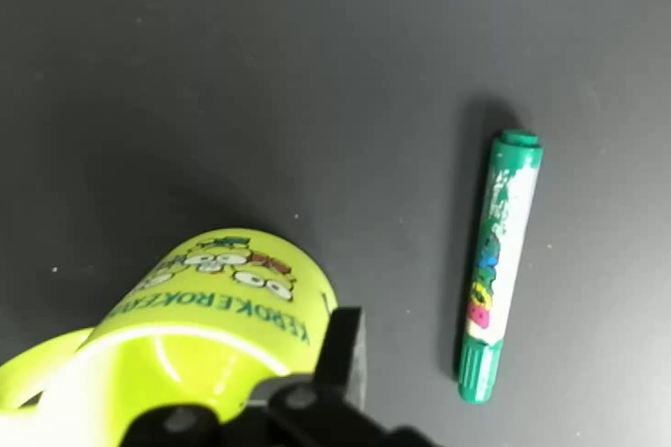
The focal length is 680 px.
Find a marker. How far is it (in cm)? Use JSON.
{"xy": [515, 159], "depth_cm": 25.7}
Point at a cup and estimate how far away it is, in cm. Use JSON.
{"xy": [217, 325], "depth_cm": 19.4}
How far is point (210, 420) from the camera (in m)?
0.107
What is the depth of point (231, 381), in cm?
29.2
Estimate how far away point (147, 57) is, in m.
0.259
